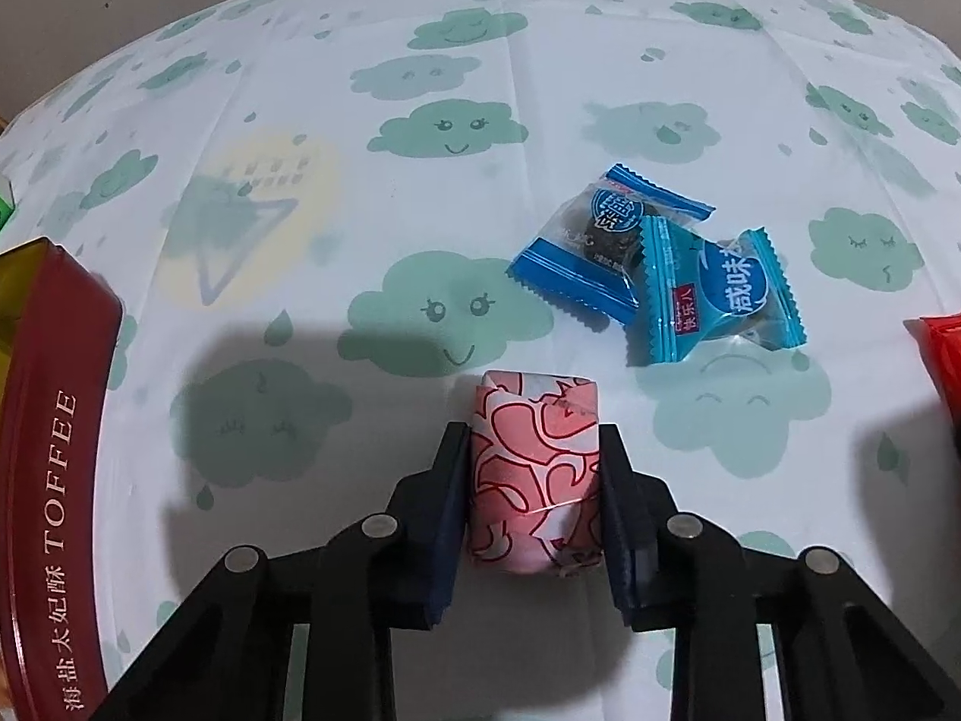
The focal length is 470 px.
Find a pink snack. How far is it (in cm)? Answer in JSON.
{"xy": [536, 475], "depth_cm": 10.0}
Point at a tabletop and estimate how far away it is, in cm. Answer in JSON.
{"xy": [460, 54], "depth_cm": 22.1}
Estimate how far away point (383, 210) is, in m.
0.167
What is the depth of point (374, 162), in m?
0.179
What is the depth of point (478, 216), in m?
0.165
